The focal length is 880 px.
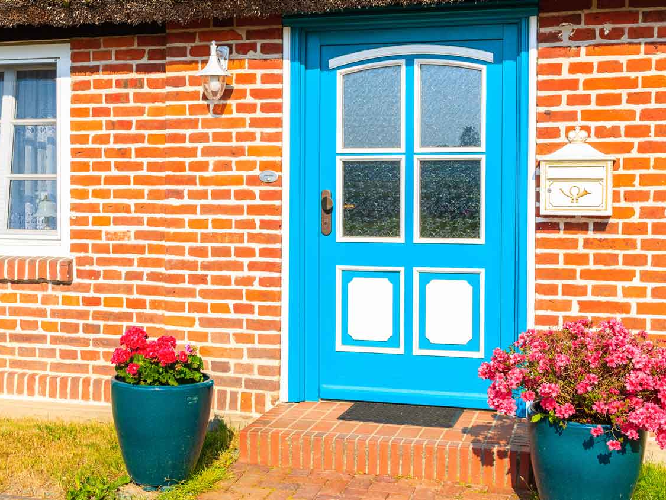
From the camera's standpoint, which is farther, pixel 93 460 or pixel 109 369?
pixel 109 369

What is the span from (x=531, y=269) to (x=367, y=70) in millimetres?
1641

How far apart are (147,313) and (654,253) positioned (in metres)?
3.21

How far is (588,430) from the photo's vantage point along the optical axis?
403cm

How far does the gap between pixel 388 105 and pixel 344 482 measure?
2.36 meters

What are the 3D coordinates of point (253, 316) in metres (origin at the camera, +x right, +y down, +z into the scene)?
(-0.51, 0.42, 5.60)

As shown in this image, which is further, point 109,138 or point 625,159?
point 109,138

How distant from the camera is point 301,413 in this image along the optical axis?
5.43 meters

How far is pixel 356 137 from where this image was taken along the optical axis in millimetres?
5695

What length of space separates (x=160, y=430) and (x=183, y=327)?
1.35 meters

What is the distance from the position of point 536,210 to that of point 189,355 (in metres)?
2.16

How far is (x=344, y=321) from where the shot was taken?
225 inches

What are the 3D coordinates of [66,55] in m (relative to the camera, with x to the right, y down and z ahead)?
(-1.85, -1.34, 6.06)

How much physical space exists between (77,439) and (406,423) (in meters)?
2.04

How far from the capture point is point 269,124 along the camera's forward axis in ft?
18.2

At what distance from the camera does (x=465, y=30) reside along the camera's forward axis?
5449mm

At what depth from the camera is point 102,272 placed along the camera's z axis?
5.97m

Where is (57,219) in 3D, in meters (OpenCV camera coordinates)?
(-1.94, -0.21, 6.15)

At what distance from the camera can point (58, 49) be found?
607 cm

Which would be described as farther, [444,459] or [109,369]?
[109,369]

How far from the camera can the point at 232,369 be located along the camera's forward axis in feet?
18.5
